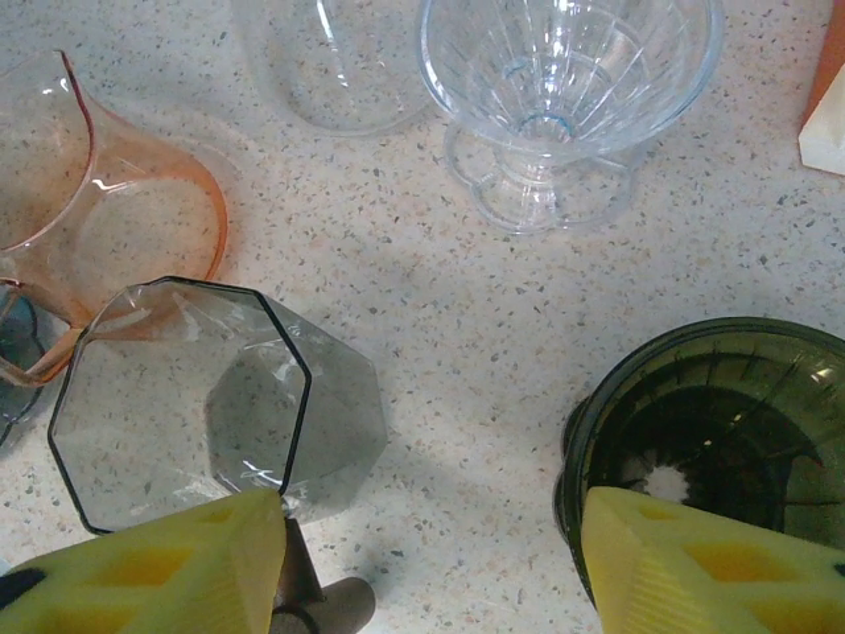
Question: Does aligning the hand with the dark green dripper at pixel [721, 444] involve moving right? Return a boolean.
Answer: True

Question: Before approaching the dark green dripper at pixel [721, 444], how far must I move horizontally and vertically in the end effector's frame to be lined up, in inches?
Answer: The gripper should go 4.4 inches to the right and 2.3 inches down.

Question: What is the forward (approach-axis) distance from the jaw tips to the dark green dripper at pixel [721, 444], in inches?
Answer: It's 3.5 inches.

